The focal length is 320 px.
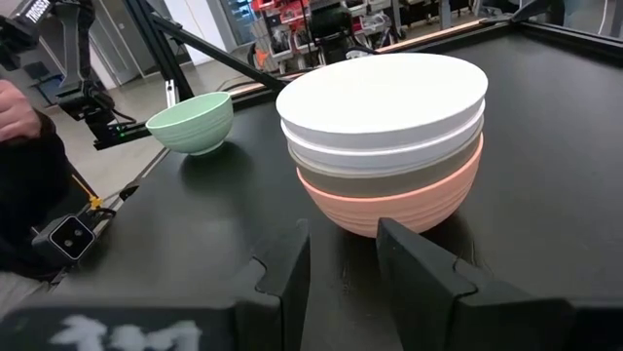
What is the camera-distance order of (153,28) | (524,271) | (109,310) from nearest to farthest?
(109,310)
(524,271)
(153,28)

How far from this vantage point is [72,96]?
27.92 inches

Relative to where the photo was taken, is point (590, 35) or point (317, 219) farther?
point (590, 35)

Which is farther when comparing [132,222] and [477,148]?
[132,222]

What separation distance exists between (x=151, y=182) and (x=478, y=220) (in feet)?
1.602

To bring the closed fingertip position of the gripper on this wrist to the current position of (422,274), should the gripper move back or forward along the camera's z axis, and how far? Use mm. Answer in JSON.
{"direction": "back", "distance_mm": 39}

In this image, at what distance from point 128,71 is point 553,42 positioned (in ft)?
19.582

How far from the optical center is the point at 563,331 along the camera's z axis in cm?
3.6

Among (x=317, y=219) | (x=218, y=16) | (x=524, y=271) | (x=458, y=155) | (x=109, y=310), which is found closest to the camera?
(x=109, y=310)

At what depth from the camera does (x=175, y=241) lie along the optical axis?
369 mm

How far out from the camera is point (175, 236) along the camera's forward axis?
379 mm

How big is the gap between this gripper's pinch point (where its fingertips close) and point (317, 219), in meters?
0.220

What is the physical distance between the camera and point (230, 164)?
1.643ft

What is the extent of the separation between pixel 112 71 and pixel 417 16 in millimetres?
4634

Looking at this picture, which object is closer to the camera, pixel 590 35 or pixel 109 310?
pixel 109 310

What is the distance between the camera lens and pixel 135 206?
0.473 metres

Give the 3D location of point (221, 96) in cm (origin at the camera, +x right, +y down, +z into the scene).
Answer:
(-16.6, -15.0, 57.8)

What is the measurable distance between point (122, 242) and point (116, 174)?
2.998 meters

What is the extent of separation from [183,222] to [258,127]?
0.256 metres

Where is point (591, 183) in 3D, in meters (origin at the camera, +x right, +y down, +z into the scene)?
(0.233, 0.005, 0.261)

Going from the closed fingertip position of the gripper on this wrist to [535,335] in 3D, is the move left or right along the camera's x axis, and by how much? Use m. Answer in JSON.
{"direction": "right", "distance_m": 0.018}

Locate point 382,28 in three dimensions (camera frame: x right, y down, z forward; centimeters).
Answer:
(49.5, -105.5, 222.8)

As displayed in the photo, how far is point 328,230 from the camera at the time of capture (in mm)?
309

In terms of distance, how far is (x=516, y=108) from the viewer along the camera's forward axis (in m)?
0.390

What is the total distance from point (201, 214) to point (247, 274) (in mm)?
358

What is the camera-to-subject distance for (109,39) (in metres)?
4.886

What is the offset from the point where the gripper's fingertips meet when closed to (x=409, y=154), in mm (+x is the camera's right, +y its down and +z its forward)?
(45, -32, 71)
